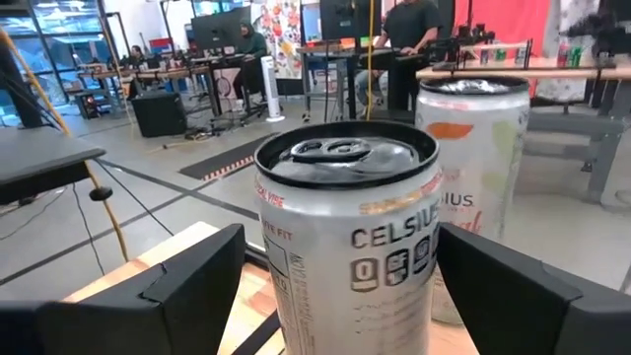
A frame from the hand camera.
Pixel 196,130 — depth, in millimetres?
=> It's 4275 mm away.
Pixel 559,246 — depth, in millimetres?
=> I'd estimate 1704 mm.
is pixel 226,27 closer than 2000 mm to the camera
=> no
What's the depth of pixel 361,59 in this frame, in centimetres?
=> Somewhere near 259.2 cm.
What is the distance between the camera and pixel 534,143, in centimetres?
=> That's 242.5 cm.
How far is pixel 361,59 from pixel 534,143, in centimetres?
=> roughly 149.2 cm
